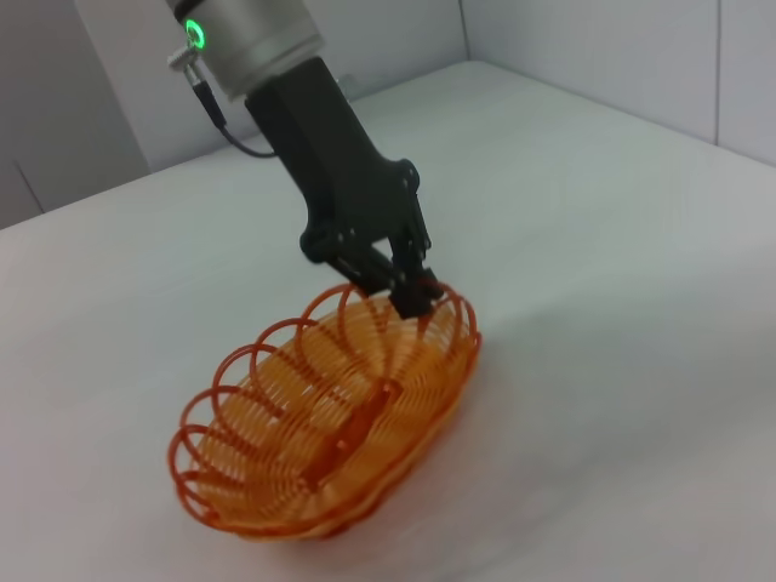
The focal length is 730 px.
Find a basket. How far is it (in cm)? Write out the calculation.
Pixel: (308, 443)
Edge pixels: (223, 530), (398, 318)
Size in pixels = sqrt((398 - 223)^2 + (530 - 318)^2) = 275 px
Physical size ≈ 15.8 cm
Distance from the camera = focal length * physical size / size in pixels = 730 * 15.8 / 275 = 41.9 cm
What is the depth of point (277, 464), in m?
0.408
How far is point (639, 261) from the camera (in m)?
0.515
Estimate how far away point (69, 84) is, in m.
1.004
